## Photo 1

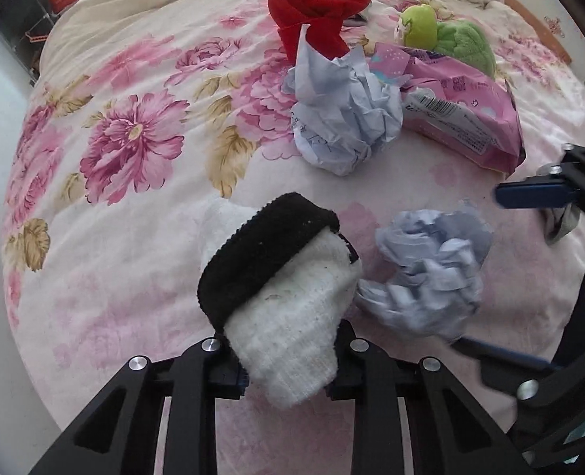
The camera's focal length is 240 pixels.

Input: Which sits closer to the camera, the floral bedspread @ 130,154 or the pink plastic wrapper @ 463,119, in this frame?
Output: The pink plastic wrapper, it seems.
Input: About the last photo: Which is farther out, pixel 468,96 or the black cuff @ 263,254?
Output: pixel 468,96
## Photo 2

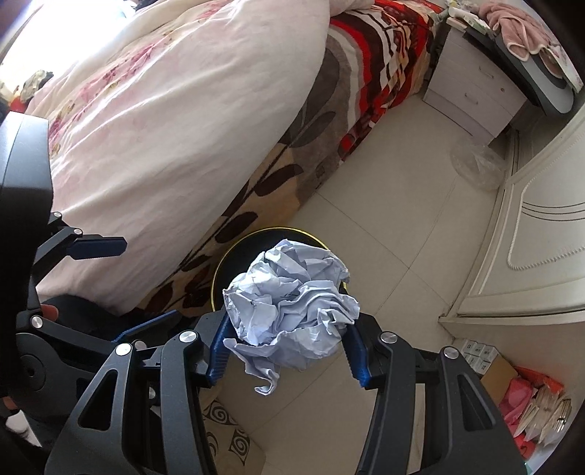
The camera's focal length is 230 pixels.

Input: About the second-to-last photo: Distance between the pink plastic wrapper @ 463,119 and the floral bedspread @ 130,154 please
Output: approx 8.2 inches
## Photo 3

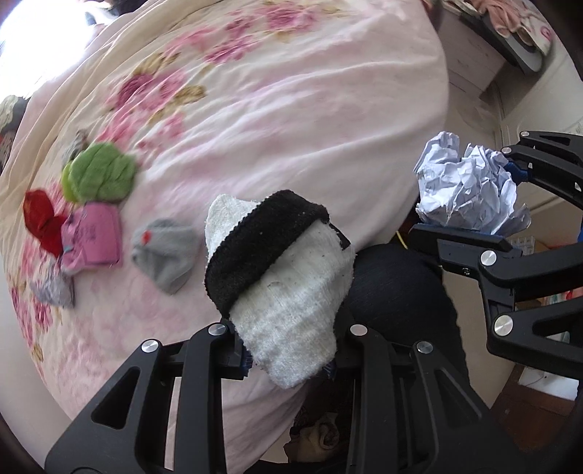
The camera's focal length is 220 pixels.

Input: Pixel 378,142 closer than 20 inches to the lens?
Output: Yes.
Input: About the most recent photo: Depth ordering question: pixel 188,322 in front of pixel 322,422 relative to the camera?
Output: Yes.
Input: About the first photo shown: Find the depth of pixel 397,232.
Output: Roughly 3.6 inches from the viewpoint.
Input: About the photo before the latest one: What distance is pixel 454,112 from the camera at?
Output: It's 26.8 inches away.
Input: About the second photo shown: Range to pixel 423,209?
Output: Close to 25.1 inches.
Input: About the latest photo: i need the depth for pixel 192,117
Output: Its depth is about 9.4 inches.
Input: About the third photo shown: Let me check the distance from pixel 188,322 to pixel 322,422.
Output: ~12.0 inches
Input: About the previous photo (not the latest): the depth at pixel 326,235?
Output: 25.5 inches.
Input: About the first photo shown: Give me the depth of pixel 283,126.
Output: Maybe 5.4 inches.
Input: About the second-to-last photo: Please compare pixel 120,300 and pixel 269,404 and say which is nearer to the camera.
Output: Pixel 120,300, by the look of it.
